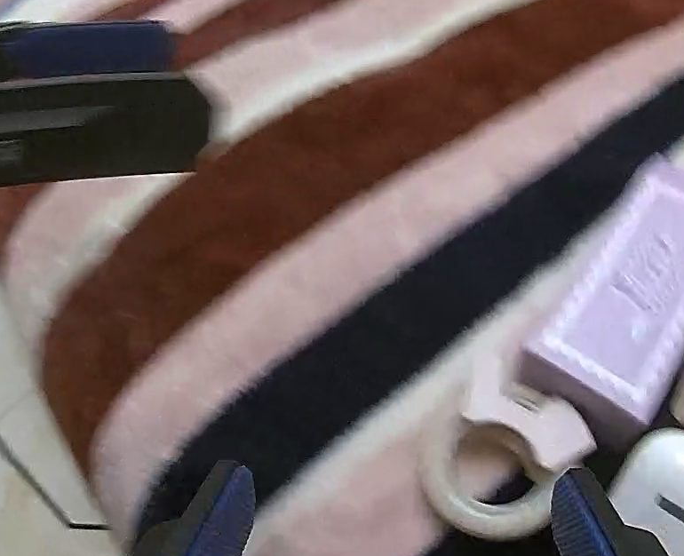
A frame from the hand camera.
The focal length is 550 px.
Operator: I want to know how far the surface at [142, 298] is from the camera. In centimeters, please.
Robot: Looks like 19.6cm.
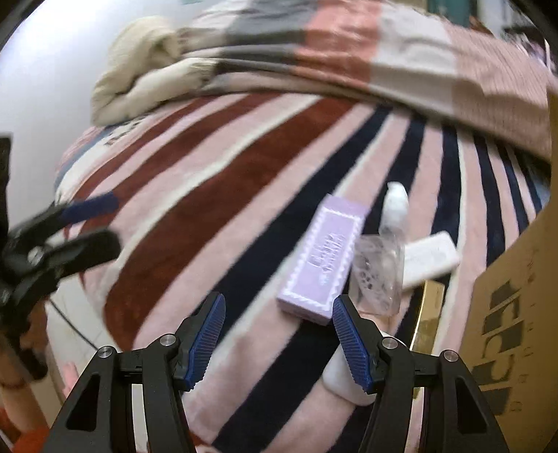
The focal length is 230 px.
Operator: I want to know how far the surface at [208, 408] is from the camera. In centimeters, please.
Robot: Looks like 11.2cm.
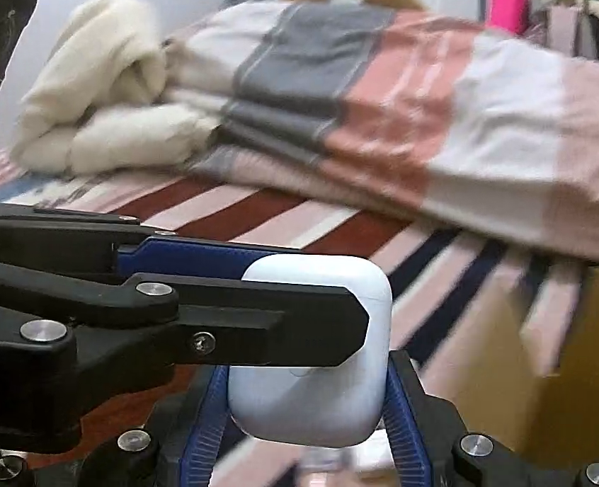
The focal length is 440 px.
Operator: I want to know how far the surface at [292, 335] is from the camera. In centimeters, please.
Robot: Looks like 8.3cm.
